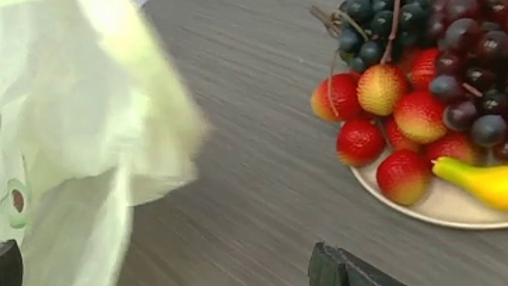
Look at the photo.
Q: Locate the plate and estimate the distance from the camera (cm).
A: (454, 216), 39.0 cm
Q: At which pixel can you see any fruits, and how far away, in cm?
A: (454, 84), 35.2 cm
